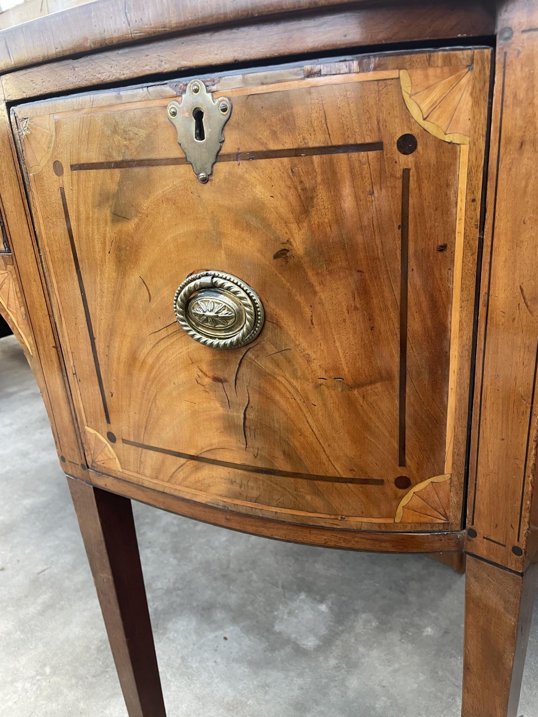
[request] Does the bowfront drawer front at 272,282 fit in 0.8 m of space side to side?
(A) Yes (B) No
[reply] A
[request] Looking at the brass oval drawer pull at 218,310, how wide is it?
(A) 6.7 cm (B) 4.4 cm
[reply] A
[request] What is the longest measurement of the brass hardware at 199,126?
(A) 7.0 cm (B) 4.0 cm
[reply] A
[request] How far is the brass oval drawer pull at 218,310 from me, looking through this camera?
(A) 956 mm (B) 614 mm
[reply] B
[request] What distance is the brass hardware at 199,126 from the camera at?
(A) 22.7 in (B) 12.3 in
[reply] A
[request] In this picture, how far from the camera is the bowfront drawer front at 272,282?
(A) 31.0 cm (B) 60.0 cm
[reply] B
